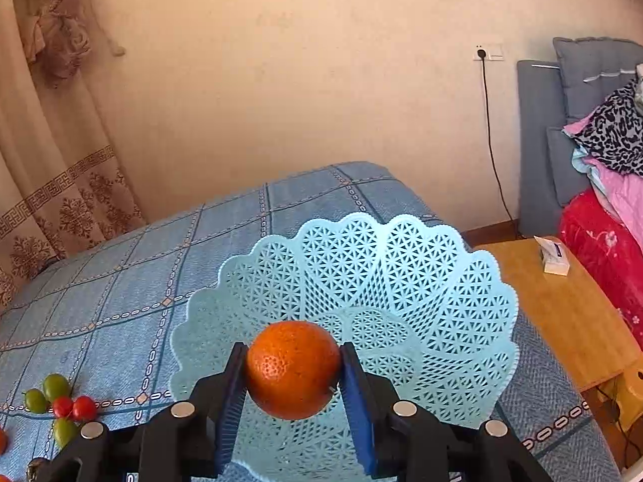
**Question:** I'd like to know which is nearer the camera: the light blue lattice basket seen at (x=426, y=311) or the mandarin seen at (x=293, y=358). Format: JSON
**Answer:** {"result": "mandarin"}

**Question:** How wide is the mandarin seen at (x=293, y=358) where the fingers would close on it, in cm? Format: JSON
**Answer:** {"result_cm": 3.2}

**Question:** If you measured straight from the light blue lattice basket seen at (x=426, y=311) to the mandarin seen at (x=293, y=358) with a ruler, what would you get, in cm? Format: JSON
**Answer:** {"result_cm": 15.1}

